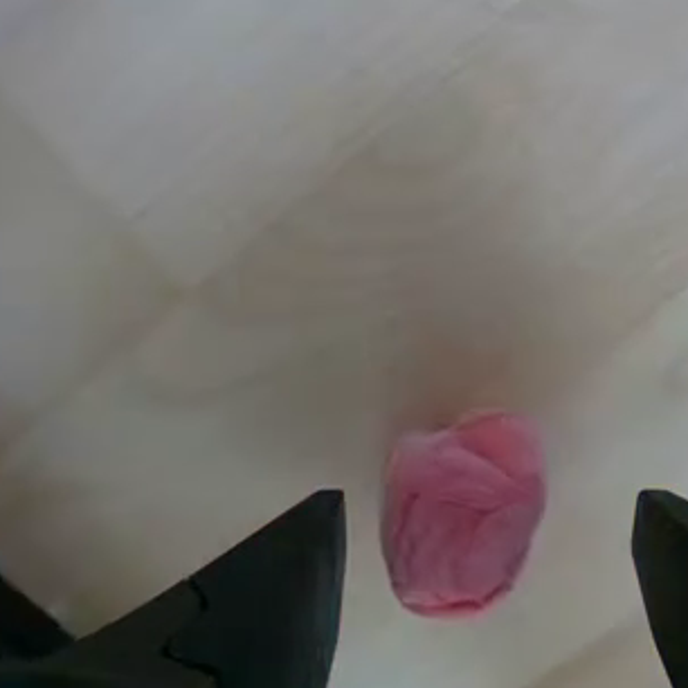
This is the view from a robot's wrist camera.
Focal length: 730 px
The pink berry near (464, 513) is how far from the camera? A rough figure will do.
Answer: Around 10 centimeters
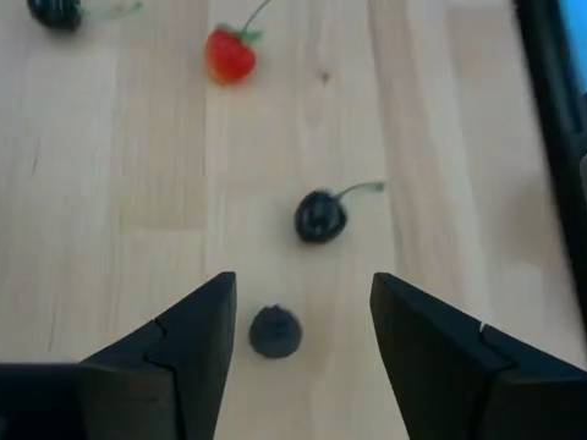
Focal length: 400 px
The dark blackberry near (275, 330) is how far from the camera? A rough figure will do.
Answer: Around 17 centimeters
